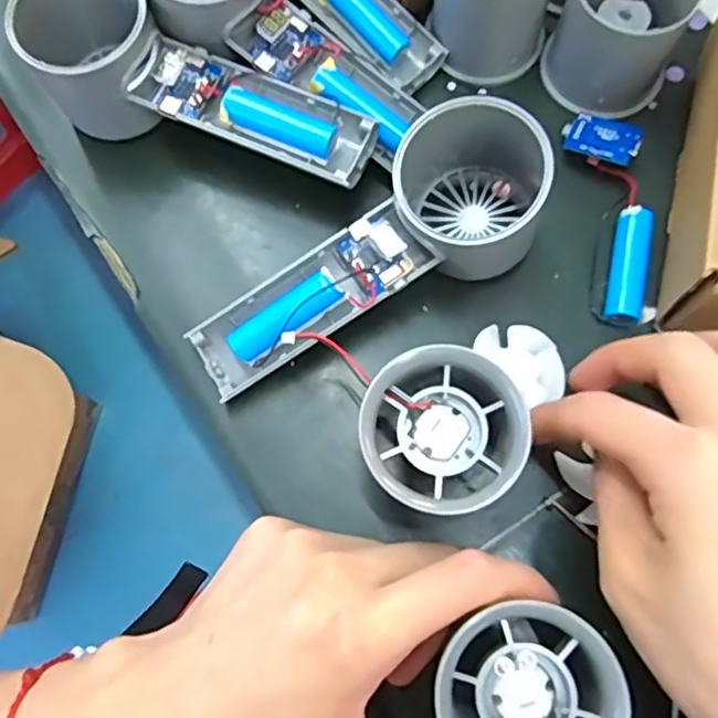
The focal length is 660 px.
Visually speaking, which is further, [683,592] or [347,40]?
[347,40]

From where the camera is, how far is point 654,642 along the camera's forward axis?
0.600 feet

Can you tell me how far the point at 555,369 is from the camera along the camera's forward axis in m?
0.266

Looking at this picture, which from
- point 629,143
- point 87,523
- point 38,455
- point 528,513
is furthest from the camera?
point 87,523

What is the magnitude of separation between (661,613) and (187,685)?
0.147 m

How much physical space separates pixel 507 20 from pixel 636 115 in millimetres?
78

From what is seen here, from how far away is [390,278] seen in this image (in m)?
0.262

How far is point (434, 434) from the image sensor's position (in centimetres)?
23.3

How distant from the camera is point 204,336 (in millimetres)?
277

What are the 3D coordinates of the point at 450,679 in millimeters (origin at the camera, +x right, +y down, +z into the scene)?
(29, 100, 206)

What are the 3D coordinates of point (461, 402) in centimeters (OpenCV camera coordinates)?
(3.6, 1.5, 23.3)

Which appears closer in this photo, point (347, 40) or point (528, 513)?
point (528, 513)

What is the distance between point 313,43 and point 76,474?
0.889m

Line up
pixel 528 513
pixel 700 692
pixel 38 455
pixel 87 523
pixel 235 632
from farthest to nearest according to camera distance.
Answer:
pixel 87 523 → pixel 38 455 → pixel 528 513 → pixel 235 632 → pixel 700 692

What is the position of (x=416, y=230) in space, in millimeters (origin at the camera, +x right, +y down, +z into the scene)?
(22, -49, 250)

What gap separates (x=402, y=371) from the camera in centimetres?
23.2

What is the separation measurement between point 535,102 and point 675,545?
22.2 cm

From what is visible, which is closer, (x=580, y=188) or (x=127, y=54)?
(x=127, y=54)

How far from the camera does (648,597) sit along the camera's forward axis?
185mm

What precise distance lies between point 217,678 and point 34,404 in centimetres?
54.0

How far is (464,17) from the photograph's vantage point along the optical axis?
0.291m

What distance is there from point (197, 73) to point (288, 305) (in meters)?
0.113

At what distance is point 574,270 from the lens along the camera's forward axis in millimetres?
298
